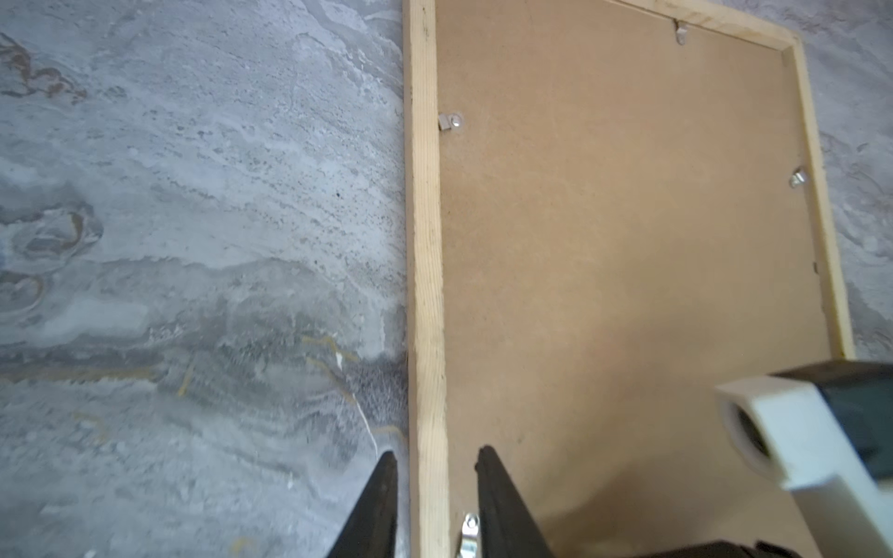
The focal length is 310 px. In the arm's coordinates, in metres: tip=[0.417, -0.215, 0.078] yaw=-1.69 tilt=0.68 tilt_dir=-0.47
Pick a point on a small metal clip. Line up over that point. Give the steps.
Small metal clip: at (680, 24)
Spot straight below the gripper: (398, 420)
Gap right in the picture: about 0.206 m
Gap up in the picture: about 0.257 m
Picture right, in the arm's axes = (cos(yaw), sin(yaw)) = (cos(-1.69), sin(-1.69)) = (-0.119, -0.993)
Picture up, in the arm's axes = (-sin(yaw), cos(yaw)) = (0.993, -0.119)
Move = gap right * picture right + gap up * picture up = 0.206 * (-0.119, -0.993) + 0.257 * (0.993, -0.119) = (0.231, -0.235) m
Goal = tip + move = (0.417, -0.215) + (0.231, -0.235) = (0.648, -0.450) m
Length of the move = sqrt(0.231^2 + (-0.235)^2) = 0.330 m
Lined up before the move (within 0.02 m)? 0.330 >= 0.02, so no
